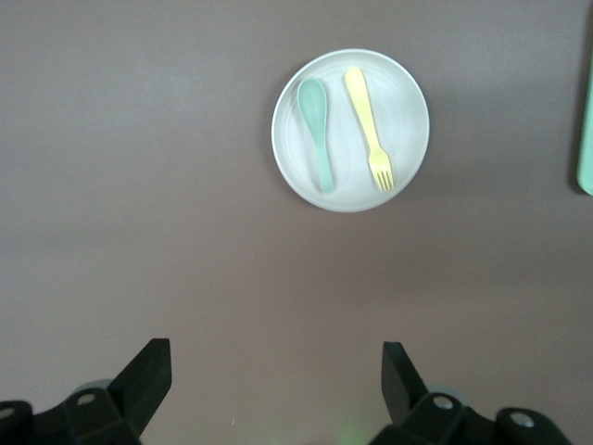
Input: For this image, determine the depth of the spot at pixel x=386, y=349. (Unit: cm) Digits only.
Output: 14.5
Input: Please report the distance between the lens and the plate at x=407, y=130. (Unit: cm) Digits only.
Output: 47.3
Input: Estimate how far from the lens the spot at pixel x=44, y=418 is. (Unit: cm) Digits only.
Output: 10.6
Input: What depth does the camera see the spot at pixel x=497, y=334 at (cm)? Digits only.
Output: 58.0
